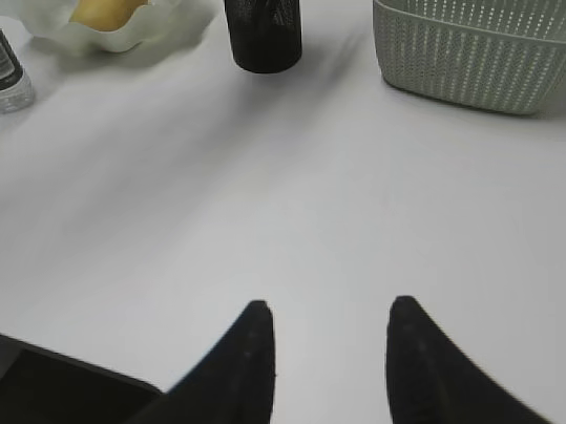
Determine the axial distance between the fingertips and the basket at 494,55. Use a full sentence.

The along-axis distance from the fingertips to the basket at 494,55 works out to 37.2 centimeters.

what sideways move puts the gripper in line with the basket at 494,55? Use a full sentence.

I need to move sideways to line up with the basket at 494,55, and the move is 14.8 centimeters right.

